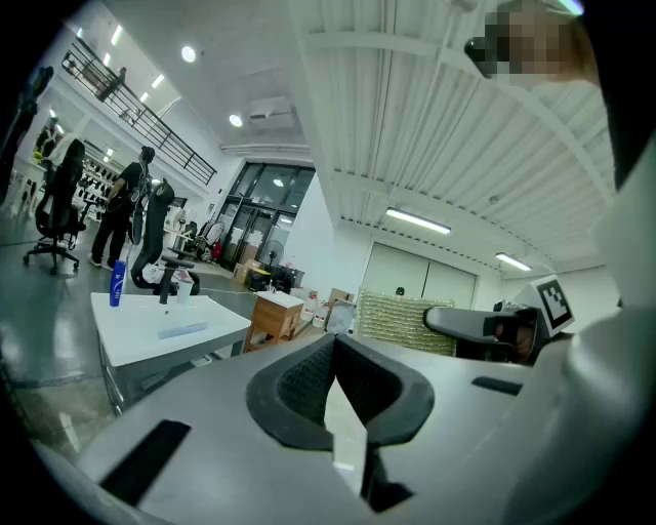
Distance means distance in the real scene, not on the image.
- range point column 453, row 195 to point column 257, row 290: 4.44 metres.
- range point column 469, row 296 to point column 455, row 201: 3.62 metres.
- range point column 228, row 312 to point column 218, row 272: 3.86 metres.
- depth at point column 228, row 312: 0.83 metres.
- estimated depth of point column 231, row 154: 5.05 metres.
